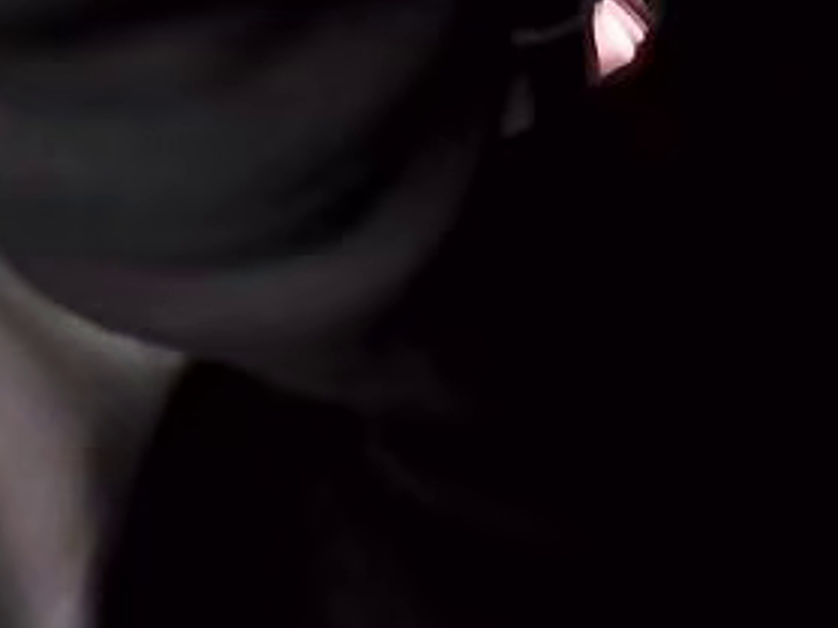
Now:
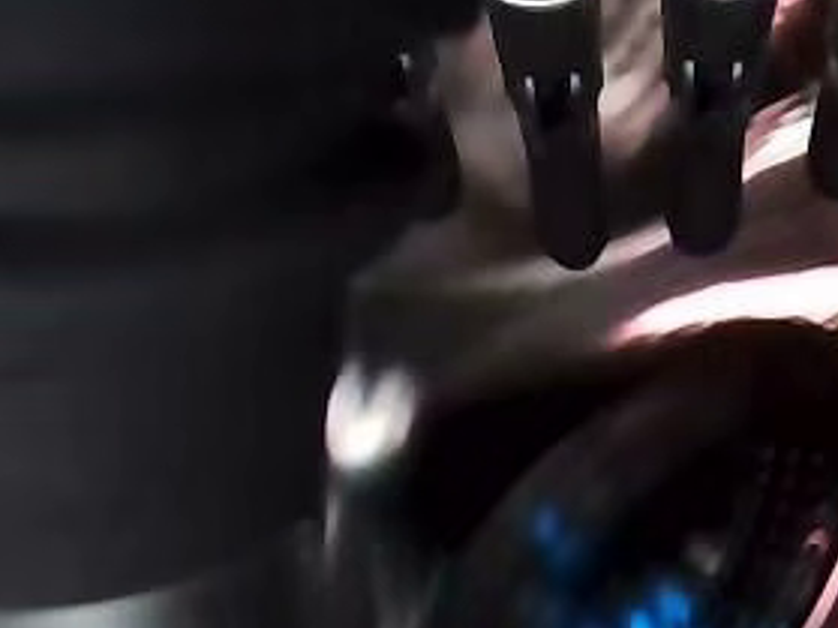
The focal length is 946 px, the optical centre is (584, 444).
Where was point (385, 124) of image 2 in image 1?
on the gripper
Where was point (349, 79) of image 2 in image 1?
on the gripper
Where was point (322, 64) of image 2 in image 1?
on the gripper
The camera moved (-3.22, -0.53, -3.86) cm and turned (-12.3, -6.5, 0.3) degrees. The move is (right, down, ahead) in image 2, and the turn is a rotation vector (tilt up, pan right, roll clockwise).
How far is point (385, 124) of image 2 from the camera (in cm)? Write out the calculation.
Same point in image 1: it moves with the camera, so can't triangulate
Depth ≈ 7.5 cm
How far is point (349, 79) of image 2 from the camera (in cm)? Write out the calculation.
Same point in image 1: it moves with the camera, so can't triangulate
Depth ≈ 7.0 cm
